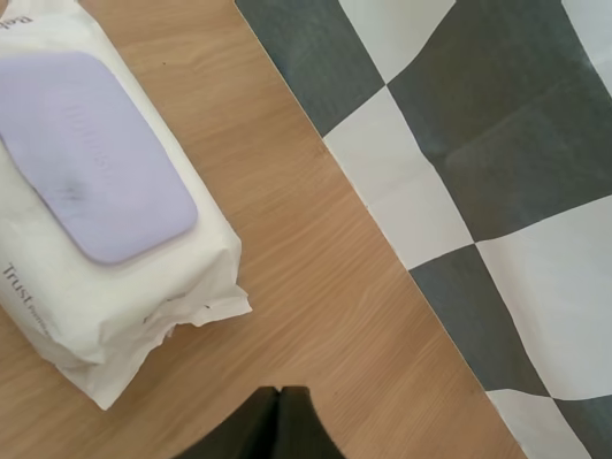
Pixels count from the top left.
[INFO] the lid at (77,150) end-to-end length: 109 mm
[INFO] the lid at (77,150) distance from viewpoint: 214 mm
